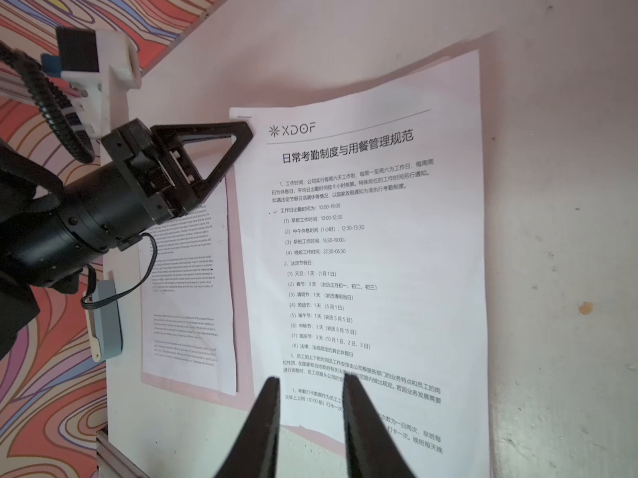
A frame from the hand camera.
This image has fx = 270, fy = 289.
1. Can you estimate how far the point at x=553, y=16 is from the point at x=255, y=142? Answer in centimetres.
28.0 centimetres
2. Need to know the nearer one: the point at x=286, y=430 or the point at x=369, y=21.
The point at x=369, y=21
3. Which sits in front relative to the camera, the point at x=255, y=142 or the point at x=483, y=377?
The point at x=483, y=377
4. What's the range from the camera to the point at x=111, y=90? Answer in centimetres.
19.9 centimetres
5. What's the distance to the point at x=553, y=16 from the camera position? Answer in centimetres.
18.6 centimetres
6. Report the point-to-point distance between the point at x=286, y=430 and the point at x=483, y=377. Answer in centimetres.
21.6 centimetres
